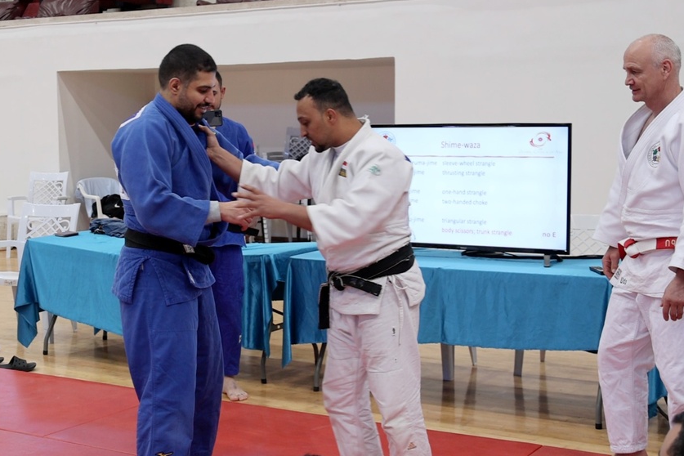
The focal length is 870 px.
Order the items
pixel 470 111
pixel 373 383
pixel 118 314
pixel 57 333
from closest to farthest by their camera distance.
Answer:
pixel 373 383 < pixel 118 314 < pixel 57 333 < pixel 470 111

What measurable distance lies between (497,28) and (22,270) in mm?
4216

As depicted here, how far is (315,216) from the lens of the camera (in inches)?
103

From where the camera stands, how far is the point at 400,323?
2.72 m

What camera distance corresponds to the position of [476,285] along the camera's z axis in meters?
4.04

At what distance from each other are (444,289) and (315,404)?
86 centimetres

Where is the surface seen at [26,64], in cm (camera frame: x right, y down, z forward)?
(-380, -197, 1055)

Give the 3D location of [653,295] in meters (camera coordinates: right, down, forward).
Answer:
(1.04, 0.23, 2.90)

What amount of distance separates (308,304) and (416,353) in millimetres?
1680

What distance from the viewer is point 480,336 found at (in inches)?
160

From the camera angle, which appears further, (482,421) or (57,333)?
(57,333)

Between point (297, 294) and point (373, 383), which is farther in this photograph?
point (297, 294)

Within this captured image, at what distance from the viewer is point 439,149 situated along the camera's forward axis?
4574mm

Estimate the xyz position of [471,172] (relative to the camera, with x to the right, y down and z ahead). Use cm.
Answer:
(66, -29, 448)

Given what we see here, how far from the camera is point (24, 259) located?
5315mm

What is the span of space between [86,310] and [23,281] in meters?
0.56

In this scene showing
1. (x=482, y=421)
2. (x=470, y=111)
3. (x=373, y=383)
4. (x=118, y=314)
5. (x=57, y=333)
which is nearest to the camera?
(x=373, y=383)

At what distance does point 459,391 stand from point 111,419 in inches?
69.3

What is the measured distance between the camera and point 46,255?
206 inches

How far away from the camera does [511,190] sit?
437 cm

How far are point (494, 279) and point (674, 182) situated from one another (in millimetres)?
1254

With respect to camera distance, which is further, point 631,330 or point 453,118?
point 453,118

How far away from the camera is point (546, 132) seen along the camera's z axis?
4.27 meters
